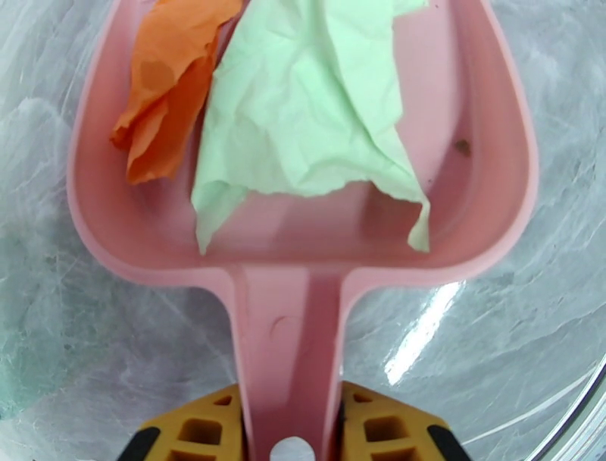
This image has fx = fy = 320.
Give the pixel coordinates of a pink dustpan.
=> (484, 174)
dist pixel (379, 330) to pixel (62, 234)? No need to be exact.
=> ~150mm
Let me know the depth of pixel (53, 346). No need to be exact.
=> ~137mm
